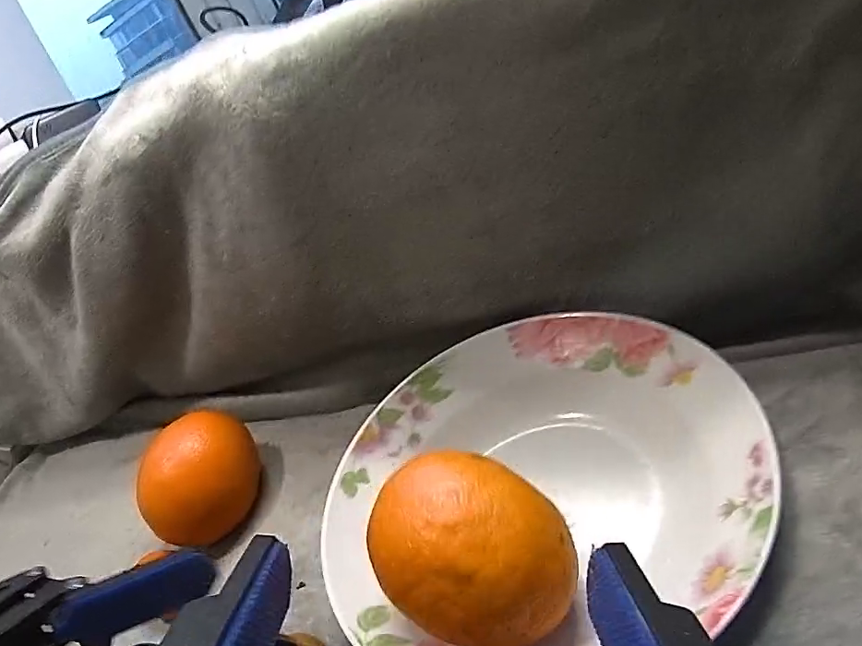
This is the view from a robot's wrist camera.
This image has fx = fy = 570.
Operator: Does the floral plate at 626,419 come after or before the image centre in a right-to-left scan?
(A) after
(B) before
Robot: B
Operator: For someone being photographed and looking back at this camera, is the floral plate at 626,419 on their left or right?
(A) right
(B) left
Robot: B
